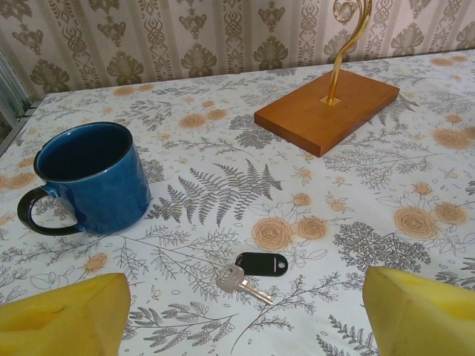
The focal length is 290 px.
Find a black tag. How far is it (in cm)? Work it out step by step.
Position in the image: (268, 265)
Edges: (234, 263), (287, 265)
Size in the image = √((287 − 234)² + (265 − 263)²) = 53 px
Actual size ≈ 4.9 cm
Distance from the camera = focal length × actual size ÷ size in the image = 290 × 4.9 ÷ 53 = 26.8 cm
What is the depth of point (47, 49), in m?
0.51
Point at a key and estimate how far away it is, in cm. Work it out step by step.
Position in the image: (236, 282)
Edges: (220, 273), (271, 298)
Size in the image = √((271 − 220)² + (298 − 273)²) = 57 px
Actual size ≈ 5.0 cm
Distance from the camera = focal length × actual size ÷ size in the image = 290 × 5.0 ÷ 57 = 25.4 cm
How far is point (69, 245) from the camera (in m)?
0.30
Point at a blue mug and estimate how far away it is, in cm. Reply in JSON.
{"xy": [83, 185], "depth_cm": 24.5}
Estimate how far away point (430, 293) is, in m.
0.07
